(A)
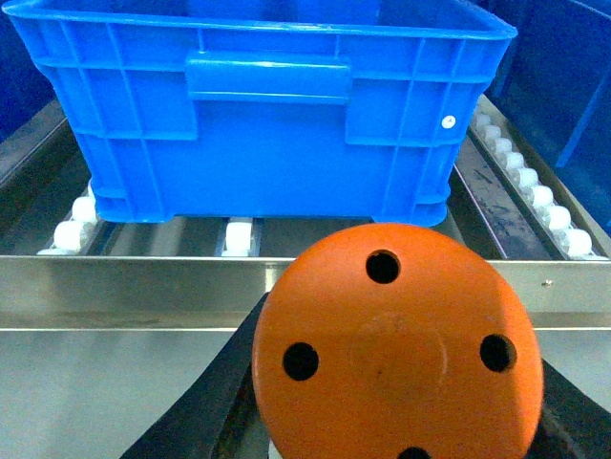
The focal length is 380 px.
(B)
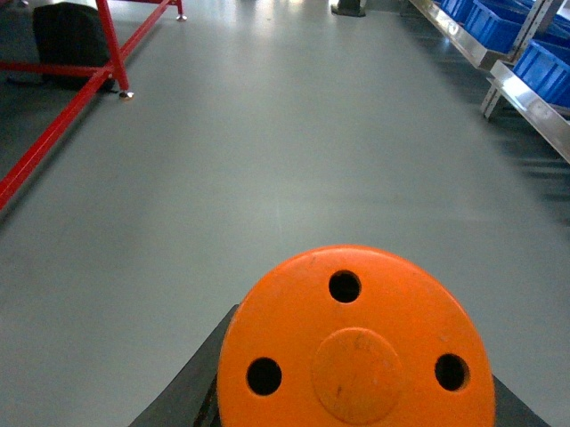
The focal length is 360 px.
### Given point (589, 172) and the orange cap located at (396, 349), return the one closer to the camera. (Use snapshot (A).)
Closer: the orange cap located at (396, 349)

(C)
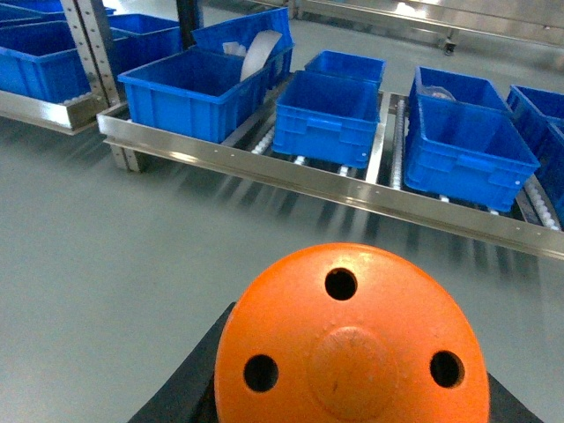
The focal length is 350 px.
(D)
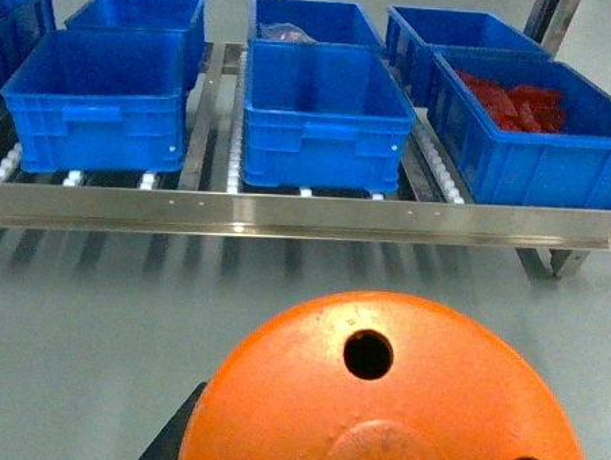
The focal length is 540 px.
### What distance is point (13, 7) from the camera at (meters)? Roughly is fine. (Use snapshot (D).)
Around 1.41 m.

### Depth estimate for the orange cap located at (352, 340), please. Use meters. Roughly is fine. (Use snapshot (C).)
Approximately 0.07 m.

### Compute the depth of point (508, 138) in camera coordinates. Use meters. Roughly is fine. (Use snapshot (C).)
That's 1.19 m.

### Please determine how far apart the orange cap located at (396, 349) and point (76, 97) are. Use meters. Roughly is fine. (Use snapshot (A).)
Close to 0.28 m.

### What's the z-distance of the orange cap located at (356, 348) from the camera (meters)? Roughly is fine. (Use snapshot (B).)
Looks like 0.07 m.

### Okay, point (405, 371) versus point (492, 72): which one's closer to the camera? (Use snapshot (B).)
Point (405, 371), I think.

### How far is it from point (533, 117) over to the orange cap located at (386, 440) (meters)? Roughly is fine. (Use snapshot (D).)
Approximately 1.40 m.

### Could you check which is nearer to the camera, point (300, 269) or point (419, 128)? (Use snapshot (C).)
Point (300, 269) is nearer.

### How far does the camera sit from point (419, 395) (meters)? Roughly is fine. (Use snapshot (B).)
Approximately 0.07 m.

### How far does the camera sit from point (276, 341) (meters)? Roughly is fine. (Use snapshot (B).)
Roughly 0.07 m from the viewpoint.

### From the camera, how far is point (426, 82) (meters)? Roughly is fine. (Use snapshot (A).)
Roughly 0.26 m.

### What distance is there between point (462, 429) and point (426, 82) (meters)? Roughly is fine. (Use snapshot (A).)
Somewhere around 0.24 m.

